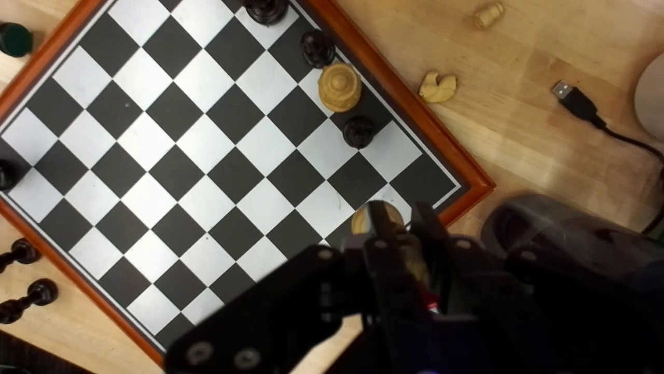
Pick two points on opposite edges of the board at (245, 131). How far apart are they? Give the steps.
True size ≈ 36.5 cm
Edge pixels: (76, 282), (359, 31)
Apparent size = √((359 − 76)² + (282 − 31)²) = 378 px
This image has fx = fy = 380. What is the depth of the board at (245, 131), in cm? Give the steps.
Distance = focal length × true size / apparent size = 380 × 36.5 / 378 = 36.7 cm
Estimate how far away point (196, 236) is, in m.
0.36
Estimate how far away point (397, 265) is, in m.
0.11
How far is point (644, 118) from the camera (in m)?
0.33
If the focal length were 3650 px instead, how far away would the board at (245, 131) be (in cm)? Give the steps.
Distance = focal length × true size / apparent size = 3650 × 36.5 / 378 = 352.4 cm
